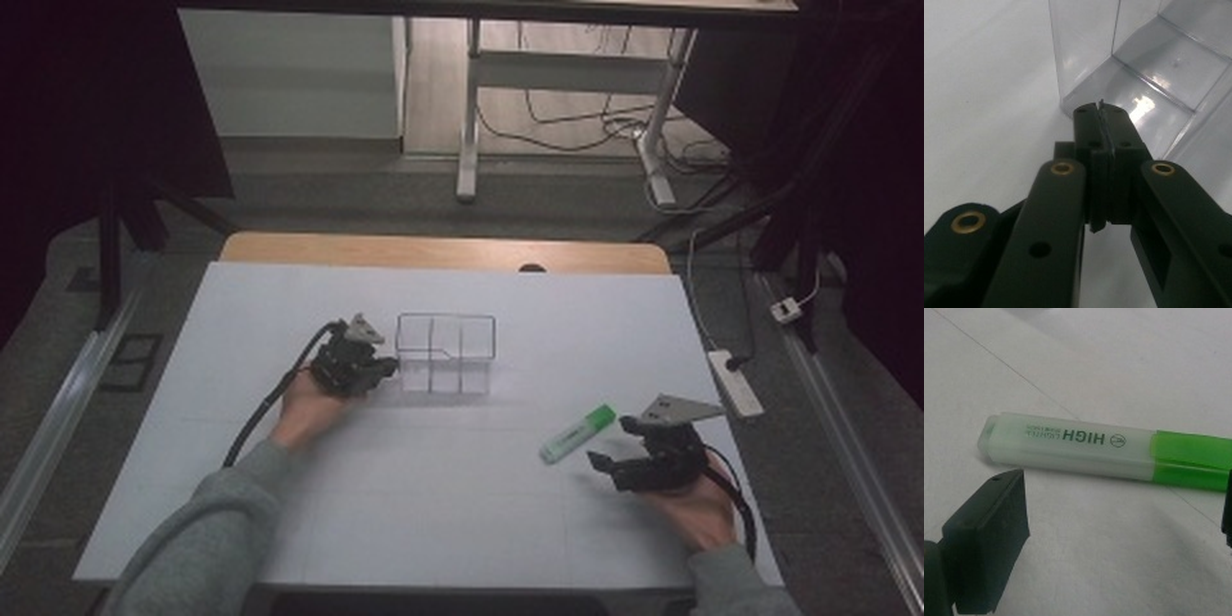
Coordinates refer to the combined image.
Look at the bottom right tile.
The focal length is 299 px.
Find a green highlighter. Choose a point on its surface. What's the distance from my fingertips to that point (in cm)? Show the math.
Where the fingertips would meet: at (1122, 489), depth: about 11.2 cm
Green highlighter: at (1111, 452), depth: about 13.2 cm
Ahead = object depth - fingertip depth = 13.2 - 11.2 = 2.0 cm
Right of the fingertips: about -0.3 cm
Down from the fingertips: about -1.5 cm
Straight-line distance = sqrt(ahead^2 + right^2 + down^2) = sqrt(2.0^2 + (-0.3)^2 + (-1.5)^2) = 2.5 cm
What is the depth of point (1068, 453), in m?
0.134
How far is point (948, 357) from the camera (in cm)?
18.6
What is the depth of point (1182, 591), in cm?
11.6
